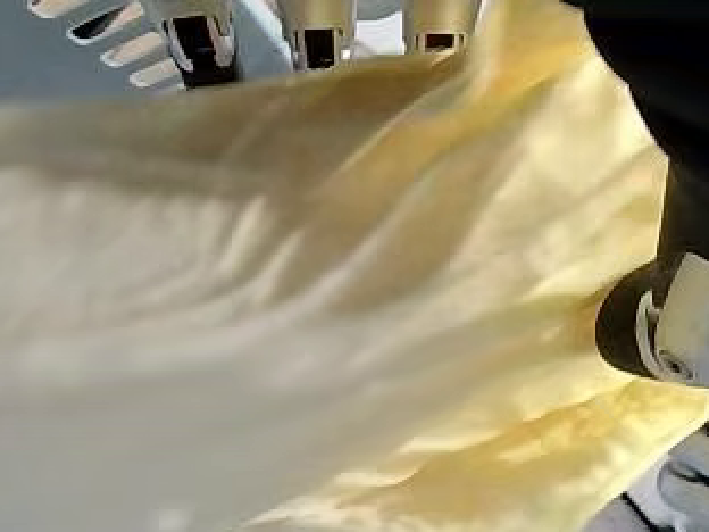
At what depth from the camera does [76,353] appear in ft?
0.499

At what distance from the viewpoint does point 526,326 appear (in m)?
0.166

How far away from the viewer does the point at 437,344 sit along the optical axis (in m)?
0.162

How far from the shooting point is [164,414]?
15.7 cm

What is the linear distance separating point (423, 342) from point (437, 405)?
1.8 cm

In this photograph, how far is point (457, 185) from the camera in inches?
6.37

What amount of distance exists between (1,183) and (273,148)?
0.061 m

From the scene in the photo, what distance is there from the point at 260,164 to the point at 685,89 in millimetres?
103

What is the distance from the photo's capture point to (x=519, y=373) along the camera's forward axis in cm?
17.0

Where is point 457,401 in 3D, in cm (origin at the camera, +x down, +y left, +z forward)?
(3.4, -2.6, 16.8)

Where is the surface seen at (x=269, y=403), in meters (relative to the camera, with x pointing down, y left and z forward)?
(0.032, 0.020, 0.160)

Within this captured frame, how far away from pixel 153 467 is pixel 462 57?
119 mm

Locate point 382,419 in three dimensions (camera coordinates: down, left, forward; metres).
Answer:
(0.038, -0.007, 0.165)

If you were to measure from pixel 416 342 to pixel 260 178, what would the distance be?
5.3 centimetres

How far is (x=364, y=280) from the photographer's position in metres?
0.160

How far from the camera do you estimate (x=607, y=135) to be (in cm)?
16.5

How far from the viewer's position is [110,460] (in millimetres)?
158

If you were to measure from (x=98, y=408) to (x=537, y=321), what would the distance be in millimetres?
104
